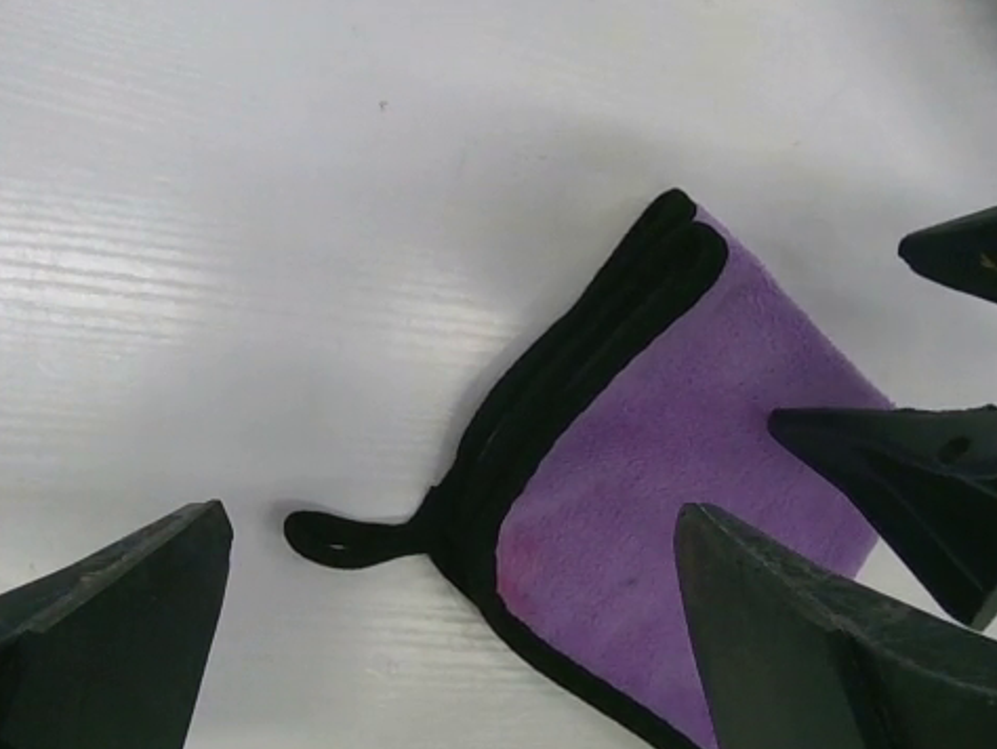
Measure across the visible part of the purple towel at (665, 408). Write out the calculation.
True span ~ 14.6 cm
Edge pixels: (505, 641), (762, 268)
Span in the image = sqrt((762 - 505)**2 + (641 - 268)**2) = 453 px
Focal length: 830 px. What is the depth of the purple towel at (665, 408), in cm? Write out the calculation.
Depth = focal length * true span / span in the image = 830 * 14.6 / 453 = 26.8 cm
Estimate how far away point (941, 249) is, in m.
0.258
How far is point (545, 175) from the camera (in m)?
0.259
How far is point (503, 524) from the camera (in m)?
0.257
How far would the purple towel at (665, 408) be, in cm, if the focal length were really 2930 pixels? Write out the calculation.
Depth = focal length * true span / span in the image = 2930 * 14.6 / 453 = 94.4 cm
